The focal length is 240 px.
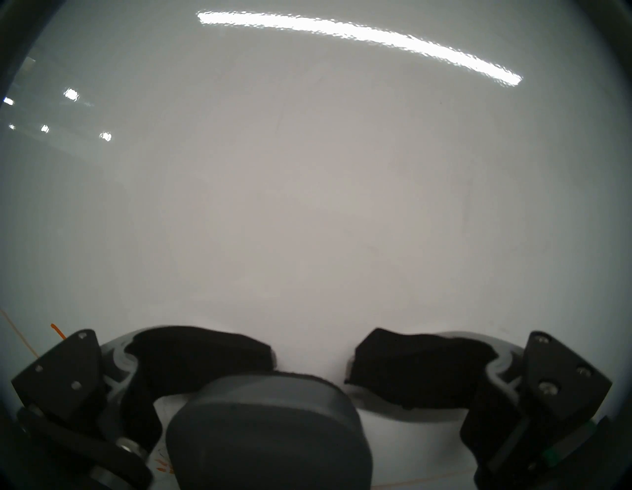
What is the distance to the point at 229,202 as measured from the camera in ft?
0.433

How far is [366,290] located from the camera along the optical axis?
0.123 m

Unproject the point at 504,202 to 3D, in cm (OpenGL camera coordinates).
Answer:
(11.0, 2.1, -12.5)

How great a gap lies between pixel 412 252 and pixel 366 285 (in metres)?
0.030

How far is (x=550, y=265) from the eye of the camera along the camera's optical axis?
0.391 feet

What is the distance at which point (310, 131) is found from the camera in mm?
133

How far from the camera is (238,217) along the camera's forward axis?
0.429ft

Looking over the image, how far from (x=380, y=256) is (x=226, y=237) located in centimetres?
8.3

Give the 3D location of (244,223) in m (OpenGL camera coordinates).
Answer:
(-0.037, 0.009, -0.130)

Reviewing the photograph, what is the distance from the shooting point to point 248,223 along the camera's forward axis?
5.12 inches

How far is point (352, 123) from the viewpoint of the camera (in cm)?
13.2

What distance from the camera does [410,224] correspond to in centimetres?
12.5

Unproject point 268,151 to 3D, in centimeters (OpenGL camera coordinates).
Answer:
(-2.4, 5.0, -13.3)

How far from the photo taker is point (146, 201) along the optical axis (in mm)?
134
